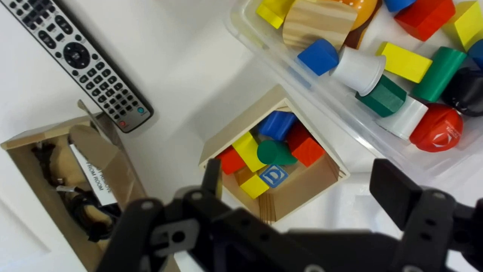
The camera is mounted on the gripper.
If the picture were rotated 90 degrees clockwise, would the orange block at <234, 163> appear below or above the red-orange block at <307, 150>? Above
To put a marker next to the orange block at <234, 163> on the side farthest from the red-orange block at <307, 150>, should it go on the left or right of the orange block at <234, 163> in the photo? Left
